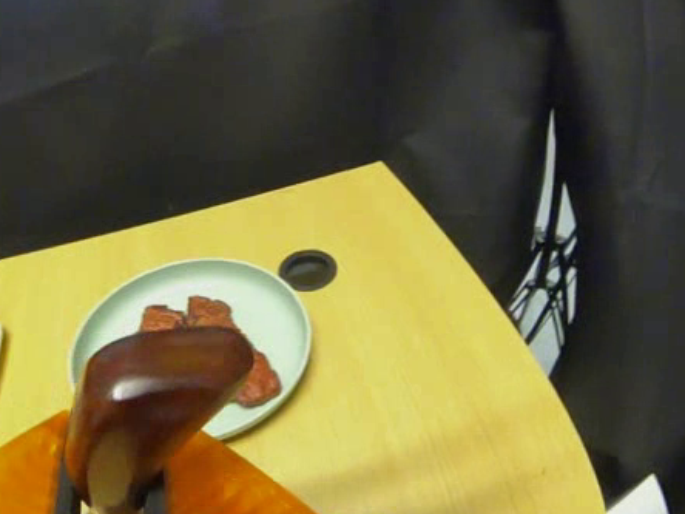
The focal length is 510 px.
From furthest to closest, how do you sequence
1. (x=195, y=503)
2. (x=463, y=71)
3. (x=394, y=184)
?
(x=463, y=71)
(x=394, y=184)
(x=195, y=503)

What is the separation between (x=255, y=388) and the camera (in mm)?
344

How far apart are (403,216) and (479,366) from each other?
193 mm

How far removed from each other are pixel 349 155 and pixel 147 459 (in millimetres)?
624

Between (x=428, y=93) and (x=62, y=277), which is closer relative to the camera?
(x=62, y=277)

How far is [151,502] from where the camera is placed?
0.09 m

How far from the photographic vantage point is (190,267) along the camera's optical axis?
42.4cm

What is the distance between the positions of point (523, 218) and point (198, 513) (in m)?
0.72

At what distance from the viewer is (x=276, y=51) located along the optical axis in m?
0.55

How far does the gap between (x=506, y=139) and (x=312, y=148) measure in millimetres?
278

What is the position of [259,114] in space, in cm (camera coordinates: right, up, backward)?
(-9.5, 19.8, -58.8)

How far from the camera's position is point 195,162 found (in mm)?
593

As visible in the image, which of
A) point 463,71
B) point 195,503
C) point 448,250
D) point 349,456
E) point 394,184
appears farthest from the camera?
point 463,71

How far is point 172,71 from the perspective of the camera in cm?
51.6

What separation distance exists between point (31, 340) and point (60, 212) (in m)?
0.25

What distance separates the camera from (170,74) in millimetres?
517

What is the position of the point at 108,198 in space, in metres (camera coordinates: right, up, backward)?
(-0.296, 0.085, -0.574)

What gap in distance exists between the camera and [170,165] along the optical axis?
581 millimetres

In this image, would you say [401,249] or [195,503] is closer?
[195,503]

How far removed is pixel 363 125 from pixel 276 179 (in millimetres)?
145

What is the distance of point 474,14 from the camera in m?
0.57

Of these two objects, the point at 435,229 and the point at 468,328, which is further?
the point at 435,229

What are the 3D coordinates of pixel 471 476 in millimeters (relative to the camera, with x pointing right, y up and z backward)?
(108, -164, -306)
